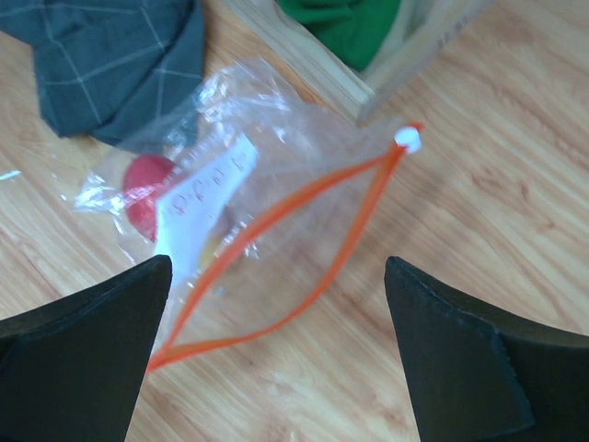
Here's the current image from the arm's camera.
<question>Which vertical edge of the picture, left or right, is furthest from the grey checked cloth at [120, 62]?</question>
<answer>right</answer>
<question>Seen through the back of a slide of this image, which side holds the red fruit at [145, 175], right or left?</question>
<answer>right</answer>
